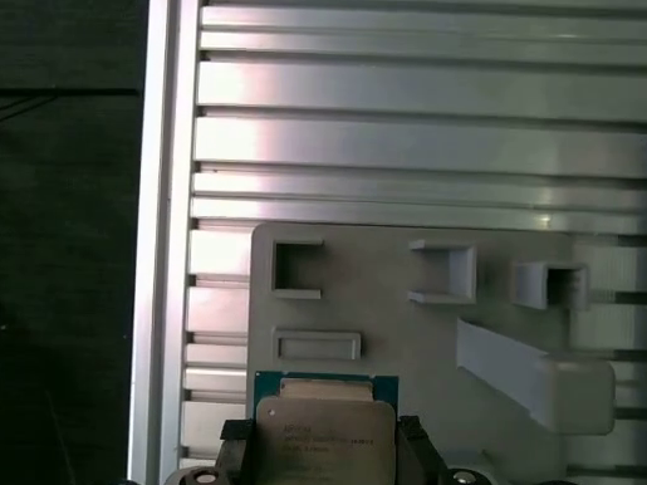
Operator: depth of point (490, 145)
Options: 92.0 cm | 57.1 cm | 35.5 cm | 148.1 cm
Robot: 35.5 cm
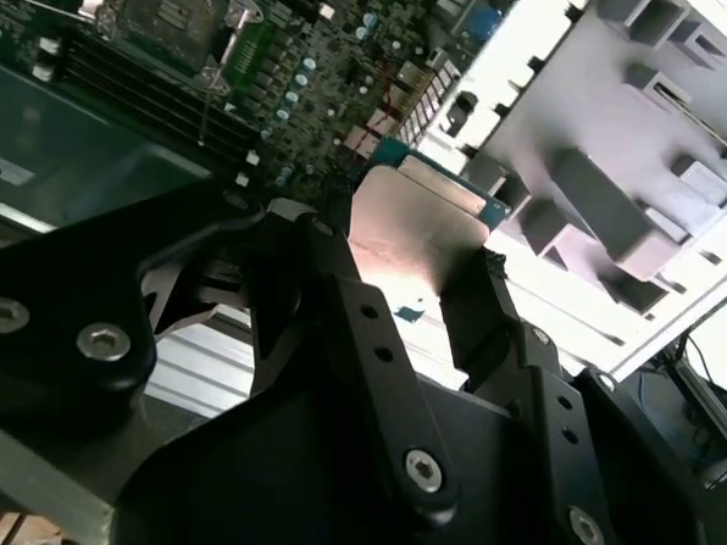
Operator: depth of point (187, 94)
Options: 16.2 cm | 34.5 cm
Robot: 34.5 cm
